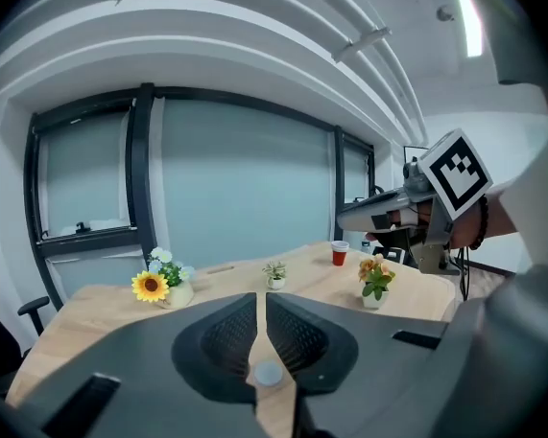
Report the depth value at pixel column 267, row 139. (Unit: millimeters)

Roughly 1005 mm.

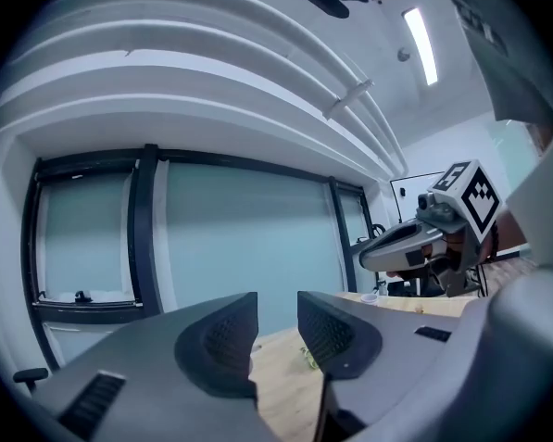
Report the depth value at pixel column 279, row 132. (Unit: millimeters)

Roughly 790 mm.

